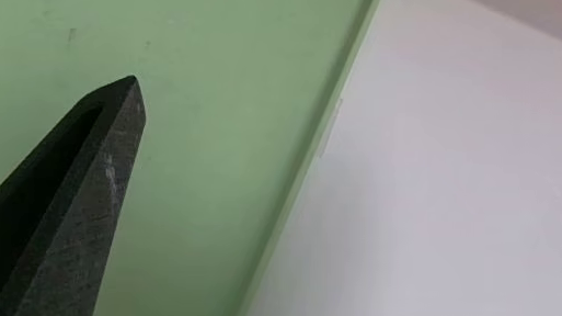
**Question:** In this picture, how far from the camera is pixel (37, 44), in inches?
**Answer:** 11 in

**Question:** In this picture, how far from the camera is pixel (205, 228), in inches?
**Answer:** 11 in

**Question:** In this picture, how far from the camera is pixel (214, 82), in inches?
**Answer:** 12 in

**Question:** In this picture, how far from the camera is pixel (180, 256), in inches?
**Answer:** 10 in

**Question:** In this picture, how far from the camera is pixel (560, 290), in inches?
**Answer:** 11 in

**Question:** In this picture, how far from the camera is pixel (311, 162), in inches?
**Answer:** 11 in

